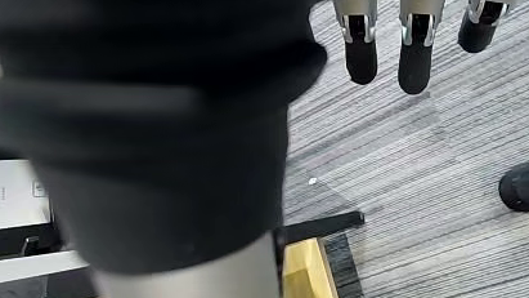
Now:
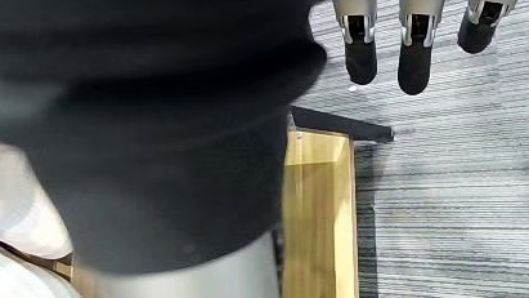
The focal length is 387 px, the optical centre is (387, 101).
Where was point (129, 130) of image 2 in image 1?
on the gripper
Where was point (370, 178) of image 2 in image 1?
[352, 268]
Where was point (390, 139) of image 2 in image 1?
[361, 223]
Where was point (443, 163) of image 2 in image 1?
[418, 232]
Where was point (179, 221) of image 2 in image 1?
on the gripper
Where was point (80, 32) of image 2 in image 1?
on the gripper
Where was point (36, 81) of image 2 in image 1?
on the gripper
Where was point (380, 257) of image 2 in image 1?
out of view
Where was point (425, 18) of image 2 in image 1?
on the gripper
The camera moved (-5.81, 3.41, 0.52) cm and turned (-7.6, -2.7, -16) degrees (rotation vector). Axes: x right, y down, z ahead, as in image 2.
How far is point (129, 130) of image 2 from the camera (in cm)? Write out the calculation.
Same point in image 1: it moves with the camera, so can't triangulate
Depth ~ 4.6 cm
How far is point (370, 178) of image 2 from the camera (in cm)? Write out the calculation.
Same point in image 1: (352, 268)
Lens distortion: small
With the camera's turn undone = (352, 268) rotated by (7.6, 2.7, 16) degrees = (336, 197)
Shift in x = 336 - 370 = -34 px
Pixels from centre = 336 - 387 = -51 px
Depth = (focal length * move right - pixels from centre * move ahead) / shift = (387 * (-5.81) - (-51) * 0.52) / (-34) = (-2248.47 - (-26.52)) / (-34) = -2221.95 / (-34) = 65.4 cm
